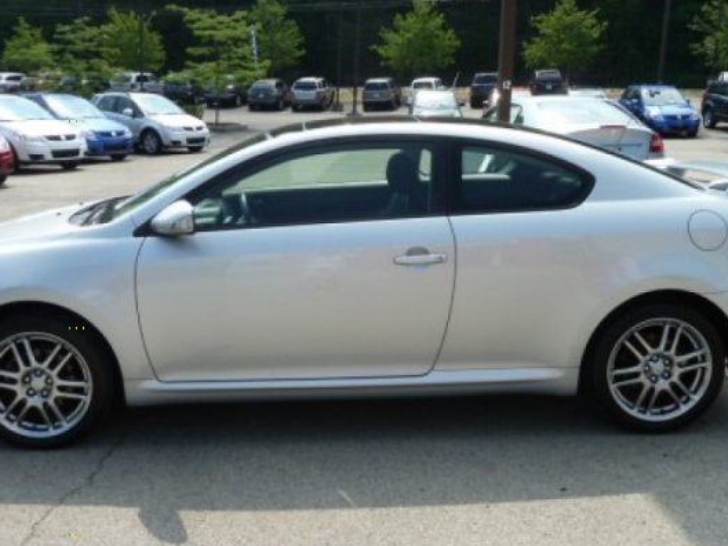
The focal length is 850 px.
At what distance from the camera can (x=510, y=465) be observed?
13.2 feet

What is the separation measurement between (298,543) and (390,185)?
1.78 m

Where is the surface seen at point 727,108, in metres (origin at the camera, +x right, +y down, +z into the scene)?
(11.65, -5.29, 27.39)

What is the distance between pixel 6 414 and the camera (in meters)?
4.10

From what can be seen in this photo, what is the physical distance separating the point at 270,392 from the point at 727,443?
2272 millimetres

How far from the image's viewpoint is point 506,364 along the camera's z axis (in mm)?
4202

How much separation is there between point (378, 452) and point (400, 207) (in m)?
1.20

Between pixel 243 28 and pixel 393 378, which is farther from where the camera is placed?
pixel 243 28

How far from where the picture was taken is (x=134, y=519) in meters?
3.51

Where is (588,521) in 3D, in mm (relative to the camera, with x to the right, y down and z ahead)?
(914, 1015, 3504)

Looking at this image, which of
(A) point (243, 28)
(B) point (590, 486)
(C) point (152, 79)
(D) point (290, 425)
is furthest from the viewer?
(C) point (152, 79)

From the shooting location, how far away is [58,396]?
13.5 ft

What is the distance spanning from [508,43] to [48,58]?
30.3 m

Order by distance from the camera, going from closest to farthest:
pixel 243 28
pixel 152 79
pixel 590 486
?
1. pixel 590 486
2. pixel 243 28
3. pixel 152 79

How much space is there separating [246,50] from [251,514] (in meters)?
35.0

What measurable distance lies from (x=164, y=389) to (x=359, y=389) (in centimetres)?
94

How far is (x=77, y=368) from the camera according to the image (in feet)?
13.5

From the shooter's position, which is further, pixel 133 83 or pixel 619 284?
pixel 133 83

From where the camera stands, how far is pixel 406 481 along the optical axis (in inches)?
152

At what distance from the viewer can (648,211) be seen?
166 inches

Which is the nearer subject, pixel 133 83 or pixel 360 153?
pixel 360 153

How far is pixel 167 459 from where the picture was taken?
4.06 metres

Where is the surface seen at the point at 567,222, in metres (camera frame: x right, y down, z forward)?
(0.99, -0.25, 4.16)
